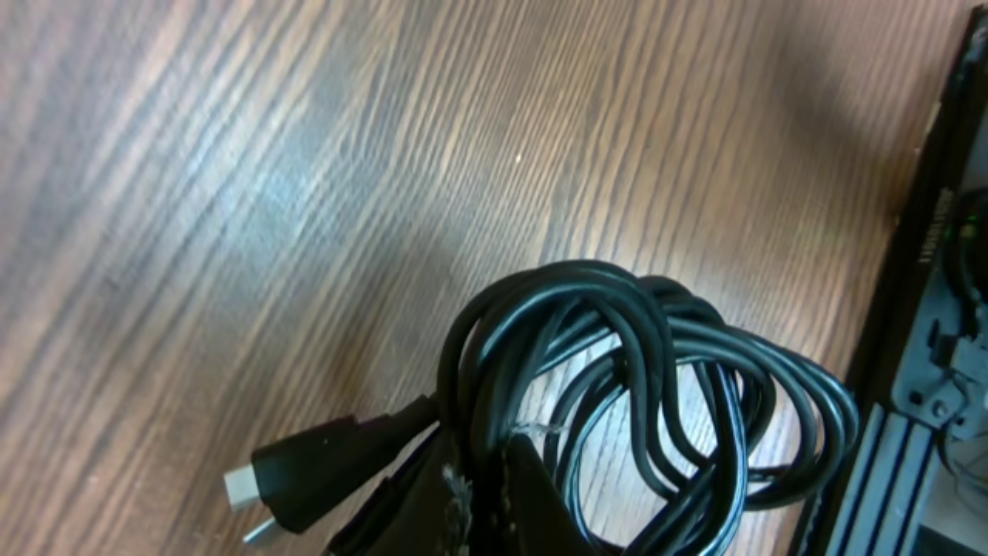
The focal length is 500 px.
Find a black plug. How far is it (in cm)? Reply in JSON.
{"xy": [306, 470], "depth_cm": 10.6}
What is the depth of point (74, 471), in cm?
17.6
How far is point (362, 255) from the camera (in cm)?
20.4
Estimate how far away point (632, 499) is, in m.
0.245
